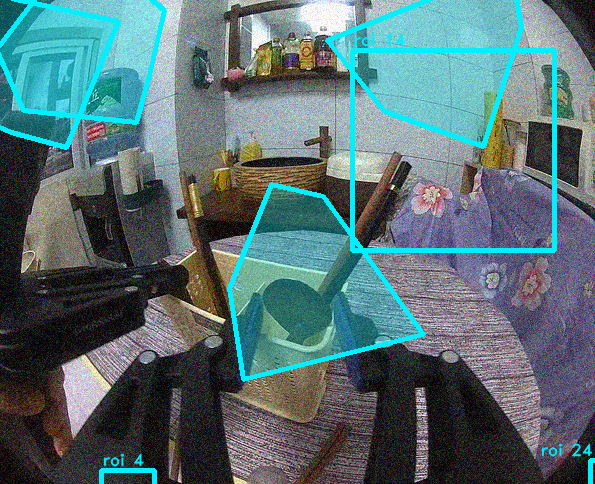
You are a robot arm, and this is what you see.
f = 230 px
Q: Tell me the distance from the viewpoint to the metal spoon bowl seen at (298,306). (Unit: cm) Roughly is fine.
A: About 12 cm.
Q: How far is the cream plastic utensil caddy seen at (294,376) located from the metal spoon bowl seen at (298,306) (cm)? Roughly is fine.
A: About 5 cm.
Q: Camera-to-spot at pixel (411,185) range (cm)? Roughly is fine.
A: About 71 cm.
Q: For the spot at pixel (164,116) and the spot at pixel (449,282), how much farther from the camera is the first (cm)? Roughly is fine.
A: About 36 cm.
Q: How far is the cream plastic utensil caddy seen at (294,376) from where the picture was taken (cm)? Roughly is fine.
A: About 13 cm.
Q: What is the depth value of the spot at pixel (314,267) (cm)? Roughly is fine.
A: About 45 cm.
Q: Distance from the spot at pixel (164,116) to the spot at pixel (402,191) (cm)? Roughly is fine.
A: About 98 cm.
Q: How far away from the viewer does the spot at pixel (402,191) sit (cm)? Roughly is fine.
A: About 73 cm.
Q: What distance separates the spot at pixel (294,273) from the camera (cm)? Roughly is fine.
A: About 18 cm.
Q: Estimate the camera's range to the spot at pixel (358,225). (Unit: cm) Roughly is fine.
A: About 15 cm.
